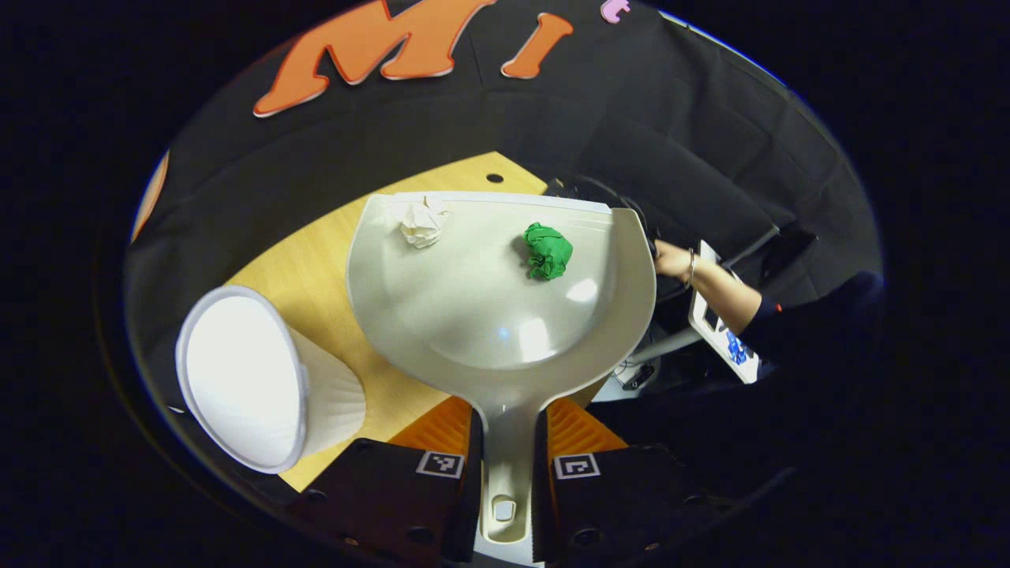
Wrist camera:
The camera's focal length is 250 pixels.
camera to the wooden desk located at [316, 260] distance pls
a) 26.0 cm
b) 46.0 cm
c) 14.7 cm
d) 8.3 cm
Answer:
b) 46.0 cm
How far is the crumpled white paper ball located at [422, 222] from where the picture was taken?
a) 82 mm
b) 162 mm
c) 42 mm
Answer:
b) 162 mm
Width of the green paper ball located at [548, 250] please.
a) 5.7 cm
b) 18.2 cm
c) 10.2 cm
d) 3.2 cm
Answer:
d) 3.2 cm
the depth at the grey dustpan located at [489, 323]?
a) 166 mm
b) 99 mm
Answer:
a) 166 mm
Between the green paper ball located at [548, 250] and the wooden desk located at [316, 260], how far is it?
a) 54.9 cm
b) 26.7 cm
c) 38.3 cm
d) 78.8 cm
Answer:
a) 54.9 cm
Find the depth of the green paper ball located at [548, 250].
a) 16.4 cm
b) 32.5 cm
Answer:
a) 16.4 cm
